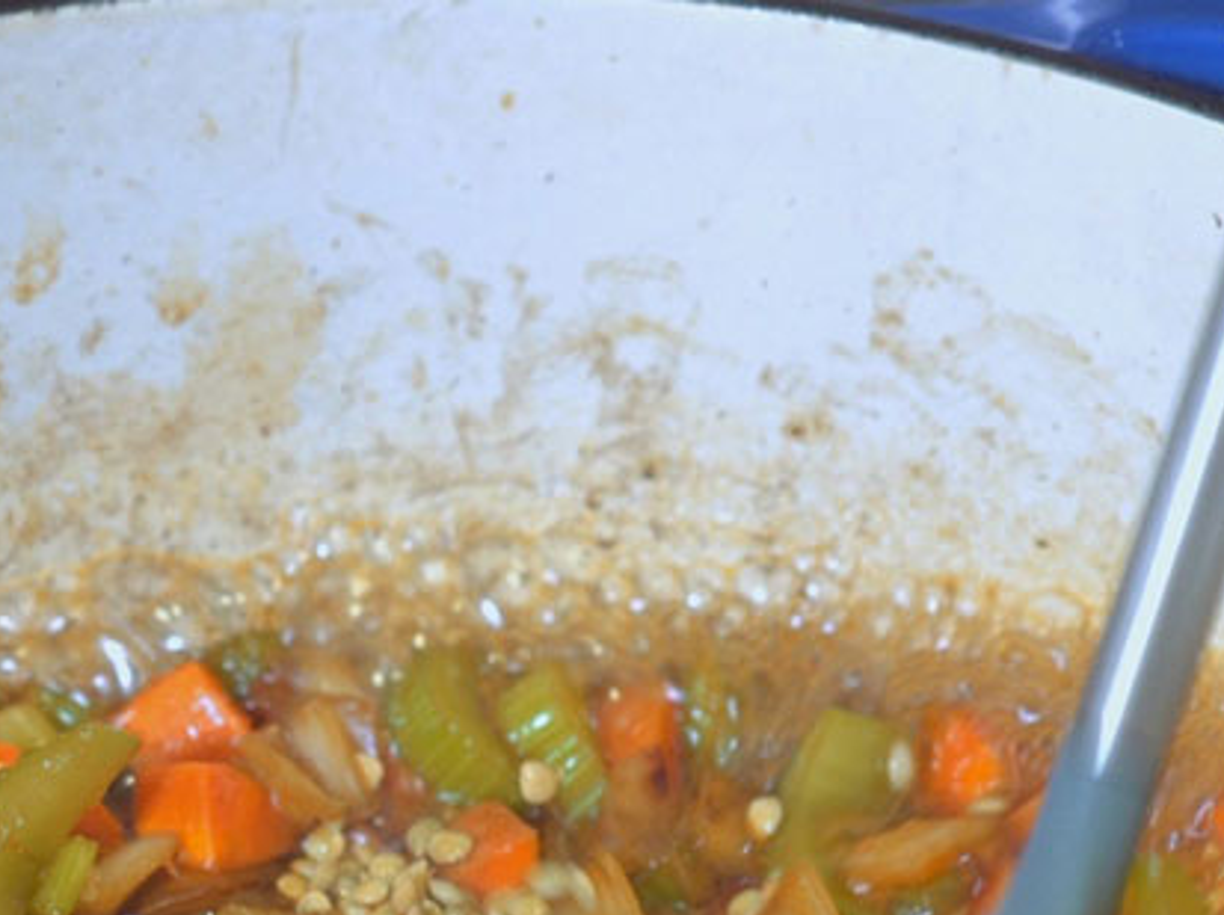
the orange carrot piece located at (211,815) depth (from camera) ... 48.5 centimetres.
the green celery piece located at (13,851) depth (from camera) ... 47.3 centimetres.
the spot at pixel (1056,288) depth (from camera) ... 49.5 centimetres.
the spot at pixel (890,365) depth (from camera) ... 50.9 centimetres.
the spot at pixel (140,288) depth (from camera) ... 50.5 centimetres.
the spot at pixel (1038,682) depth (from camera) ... 51.5 centimetres.
